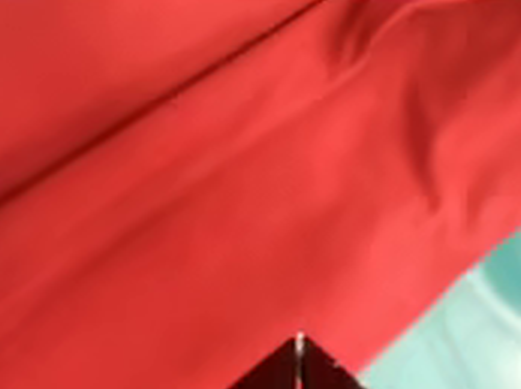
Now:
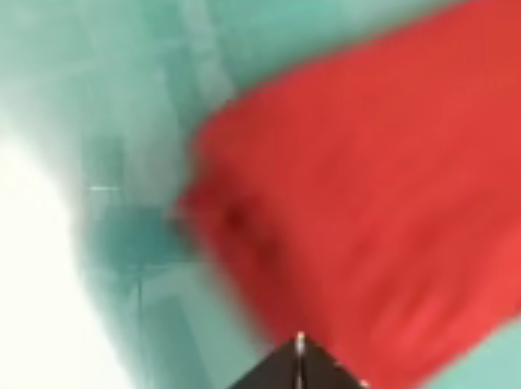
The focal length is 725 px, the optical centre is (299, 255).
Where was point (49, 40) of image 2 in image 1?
out of view
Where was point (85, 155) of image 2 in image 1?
out of view
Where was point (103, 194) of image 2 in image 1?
out of view
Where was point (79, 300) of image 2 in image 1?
out of view
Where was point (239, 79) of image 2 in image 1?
out of view
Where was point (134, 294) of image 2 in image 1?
out of view
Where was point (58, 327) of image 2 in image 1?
out of view
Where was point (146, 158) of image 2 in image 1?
out of view
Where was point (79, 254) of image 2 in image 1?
out of view
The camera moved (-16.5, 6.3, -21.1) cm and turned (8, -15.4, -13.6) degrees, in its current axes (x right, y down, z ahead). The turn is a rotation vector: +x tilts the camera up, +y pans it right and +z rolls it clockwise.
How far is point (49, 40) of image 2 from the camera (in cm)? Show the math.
Match in image 1: out of view, so can't triangulate
Depth by eye ~ 39.2 cm
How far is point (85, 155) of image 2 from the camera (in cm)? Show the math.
Match in image 1: out of view, so can't triangulate
Depth by eye ~ 39.8 cm
